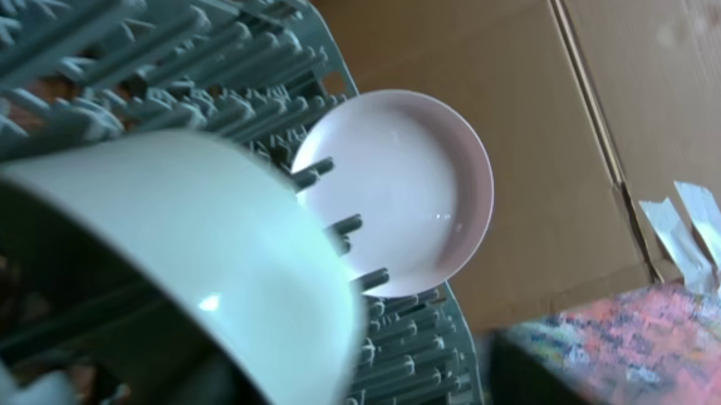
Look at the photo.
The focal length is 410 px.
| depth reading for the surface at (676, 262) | 768 millimeters. |
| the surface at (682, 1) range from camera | 680 millimeters. |
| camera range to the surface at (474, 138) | 357 millimeters. |
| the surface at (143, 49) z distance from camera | 215 millimeters. |
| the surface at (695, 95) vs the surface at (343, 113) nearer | The surface at (343, 113). |
